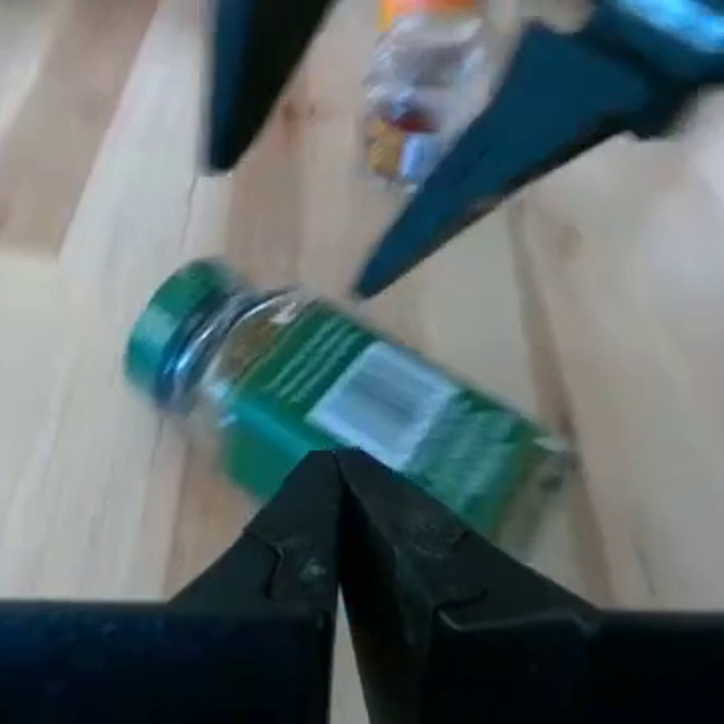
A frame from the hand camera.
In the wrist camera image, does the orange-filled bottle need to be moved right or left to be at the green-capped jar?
left
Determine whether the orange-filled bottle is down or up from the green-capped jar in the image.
up
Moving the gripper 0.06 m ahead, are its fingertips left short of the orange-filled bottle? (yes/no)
Yes
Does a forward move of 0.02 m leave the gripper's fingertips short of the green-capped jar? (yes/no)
Yes
